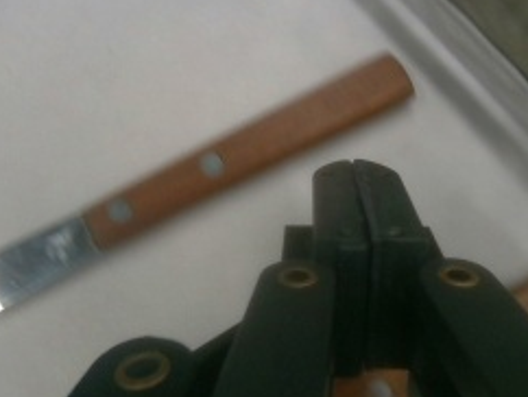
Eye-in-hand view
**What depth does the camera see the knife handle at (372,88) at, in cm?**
13.6 cm

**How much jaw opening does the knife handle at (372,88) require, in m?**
0.013 m

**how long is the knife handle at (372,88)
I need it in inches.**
3.8 in

